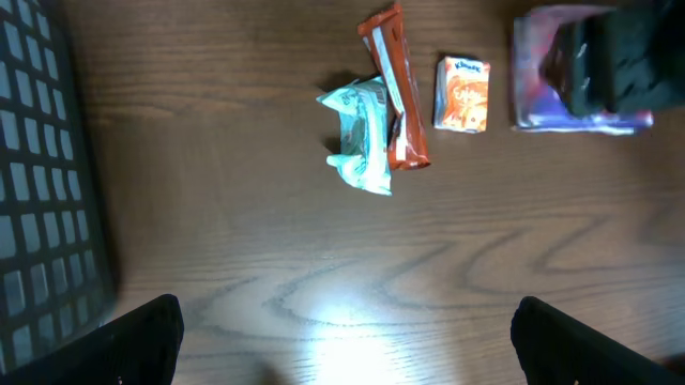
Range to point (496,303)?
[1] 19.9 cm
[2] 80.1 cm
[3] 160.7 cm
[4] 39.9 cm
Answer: 4
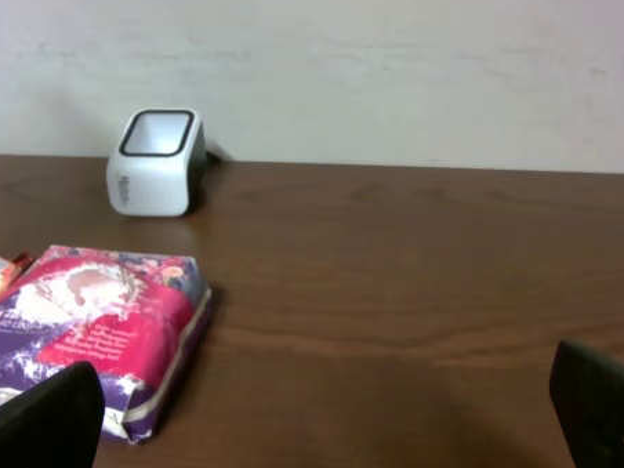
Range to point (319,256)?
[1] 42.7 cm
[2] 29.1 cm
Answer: 1
